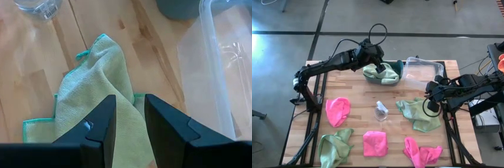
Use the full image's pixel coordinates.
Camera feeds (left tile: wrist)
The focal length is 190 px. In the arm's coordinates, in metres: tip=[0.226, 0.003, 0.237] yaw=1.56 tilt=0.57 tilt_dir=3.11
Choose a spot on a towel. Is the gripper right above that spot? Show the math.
Towel: pixel (88, 79)
Going straight down, the gripper lands at: (121, 109)
Gap right in the picture ~ -0.050 m
Gap up in the picture ~ 0.045 m
Picture right, in the arm's axes = (cos(yaw), sin(yaw)) = (cos(1.56), sin(1.56)) = (0.011, 1.000)
Picture up, in the arm's axes = (-sin(yaw), cos(yaw)) = (-1.000, 0.011)
Move = gap right * picture right + gap up * picture up = -0.050 * (0.011, 1.000) + 0.045 * (-1.000, 0.011) = (-0.046, -0.050) m
Goal = tip + move = (0.226, 0.003) + (-0.046, -0.050) = (0.180, -0.047) m
Distance to move = sqrt((-0.046)**2 + (-0.050)**2) = 0.068 m
Lined up (within 0.02 m)? 0.068 >= 0.02, so no
